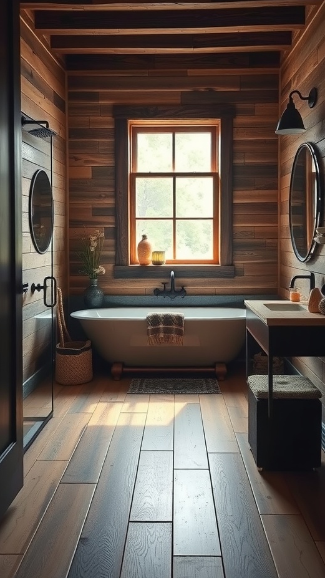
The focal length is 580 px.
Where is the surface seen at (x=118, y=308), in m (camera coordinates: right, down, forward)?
(-0.42, 0.19, 5.60)

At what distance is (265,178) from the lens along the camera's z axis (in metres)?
5.61

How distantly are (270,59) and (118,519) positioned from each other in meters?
4.44

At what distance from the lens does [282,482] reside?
9.53 feet

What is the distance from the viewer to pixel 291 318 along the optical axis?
3062 mm

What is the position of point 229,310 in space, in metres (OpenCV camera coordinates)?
(0.64, 0.21, 5.49)

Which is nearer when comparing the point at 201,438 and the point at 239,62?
the point at 201,438

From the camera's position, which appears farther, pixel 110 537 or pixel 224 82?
pixel 224 82

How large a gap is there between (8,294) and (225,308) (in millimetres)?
3315

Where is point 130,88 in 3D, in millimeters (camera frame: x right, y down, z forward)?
(-308, -1942, 5573)

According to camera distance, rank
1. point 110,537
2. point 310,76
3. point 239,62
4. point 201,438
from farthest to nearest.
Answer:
point 239,62 > point 310,76 > point 201,438 > point 110,537

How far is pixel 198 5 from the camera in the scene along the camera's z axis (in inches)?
161

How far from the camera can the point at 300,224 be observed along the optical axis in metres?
4.48

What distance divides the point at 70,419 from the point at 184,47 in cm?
329

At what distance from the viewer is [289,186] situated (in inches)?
200

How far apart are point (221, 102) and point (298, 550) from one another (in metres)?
4.38

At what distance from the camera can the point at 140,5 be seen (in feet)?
13.4

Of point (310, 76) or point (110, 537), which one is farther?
point (310, 76)

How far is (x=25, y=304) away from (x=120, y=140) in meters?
2.18

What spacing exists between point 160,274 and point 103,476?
2.96 metres

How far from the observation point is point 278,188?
18.4ft

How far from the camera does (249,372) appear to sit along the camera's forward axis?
430 cm

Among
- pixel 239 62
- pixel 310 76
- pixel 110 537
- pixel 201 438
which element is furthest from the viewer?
pixel 239 62
